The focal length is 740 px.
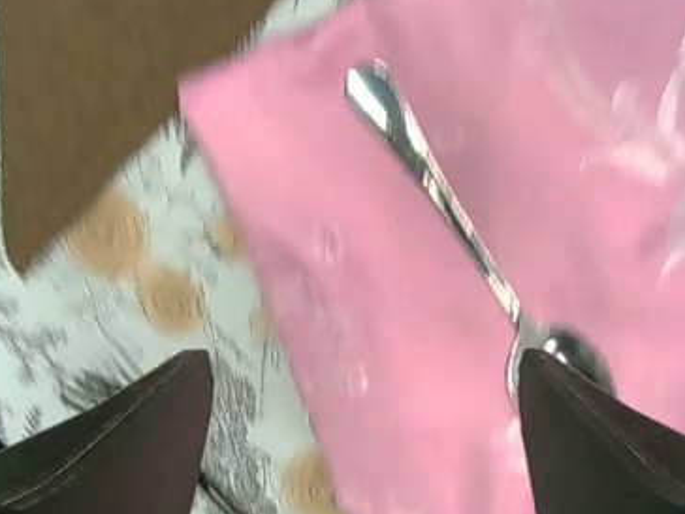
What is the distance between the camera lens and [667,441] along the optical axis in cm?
9.3

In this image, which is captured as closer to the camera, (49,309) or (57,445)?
(57,445)

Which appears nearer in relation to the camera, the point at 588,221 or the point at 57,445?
the point at 57,445

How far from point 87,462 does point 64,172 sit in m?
0.242

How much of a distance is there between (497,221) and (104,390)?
188mm

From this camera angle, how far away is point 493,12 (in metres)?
0.259

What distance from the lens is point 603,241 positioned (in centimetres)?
26.7

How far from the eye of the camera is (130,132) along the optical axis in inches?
11.90

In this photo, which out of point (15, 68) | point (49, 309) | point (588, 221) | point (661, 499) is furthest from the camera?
point (49, 309)

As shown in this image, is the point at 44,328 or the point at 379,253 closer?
the point at 379,253

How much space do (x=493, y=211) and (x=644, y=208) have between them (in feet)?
0.176

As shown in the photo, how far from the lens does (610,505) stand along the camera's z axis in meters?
0.091

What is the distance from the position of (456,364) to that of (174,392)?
0.179 meters

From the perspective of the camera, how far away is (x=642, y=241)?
263mm

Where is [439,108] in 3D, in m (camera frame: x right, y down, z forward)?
(0.036, -0.055, 0.272)

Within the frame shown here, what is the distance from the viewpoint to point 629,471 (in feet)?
0.278

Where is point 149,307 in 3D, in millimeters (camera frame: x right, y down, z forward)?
(-82, 22, 319)

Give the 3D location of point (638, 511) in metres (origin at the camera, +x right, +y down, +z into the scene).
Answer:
(0.034, 0.029, 0.082)

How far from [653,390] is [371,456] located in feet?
0.359

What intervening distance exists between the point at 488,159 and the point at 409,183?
31mm

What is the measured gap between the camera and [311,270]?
0.282 meters

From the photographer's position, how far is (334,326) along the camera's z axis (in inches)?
11.17

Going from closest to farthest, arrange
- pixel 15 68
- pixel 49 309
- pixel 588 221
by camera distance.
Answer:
pixel 588 221 < pixel 15 68 < pixel 49 309
